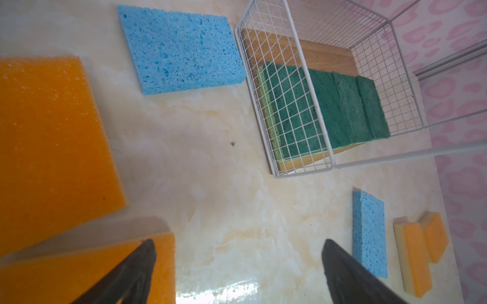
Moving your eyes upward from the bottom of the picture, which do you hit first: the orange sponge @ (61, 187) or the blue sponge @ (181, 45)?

the orange sponge

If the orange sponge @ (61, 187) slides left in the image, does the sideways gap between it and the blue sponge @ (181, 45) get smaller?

no

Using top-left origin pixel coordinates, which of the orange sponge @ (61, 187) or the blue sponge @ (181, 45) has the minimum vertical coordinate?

the blue sponge

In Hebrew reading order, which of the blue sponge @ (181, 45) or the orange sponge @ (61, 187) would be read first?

the blue sponge

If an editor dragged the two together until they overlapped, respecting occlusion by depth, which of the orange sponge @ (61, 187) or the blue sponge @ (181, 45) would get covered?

the blue sponge

